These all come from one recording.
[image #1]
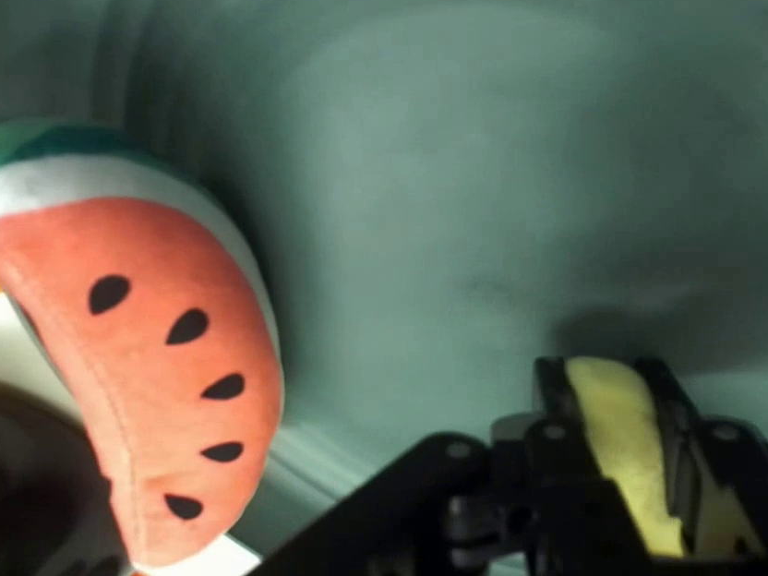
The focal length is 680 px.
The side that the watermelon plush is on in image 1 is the left.
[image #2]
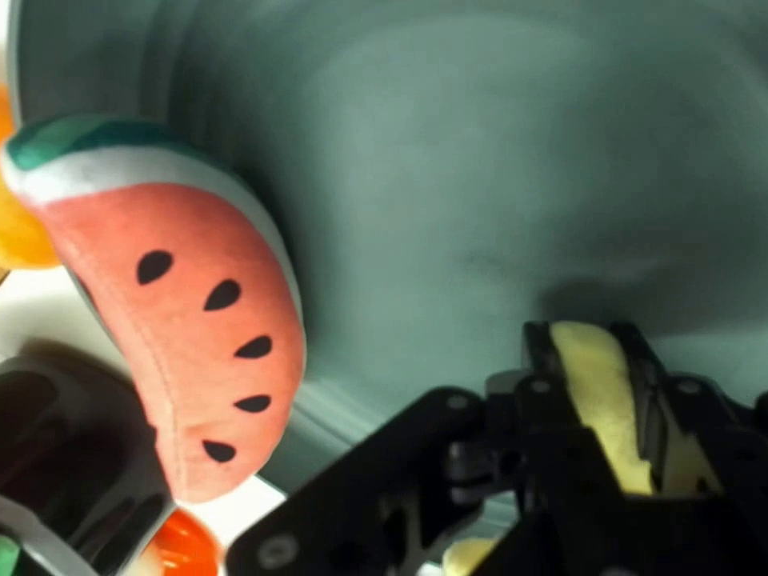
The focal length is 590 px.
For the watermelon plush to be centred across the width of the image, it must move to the right.
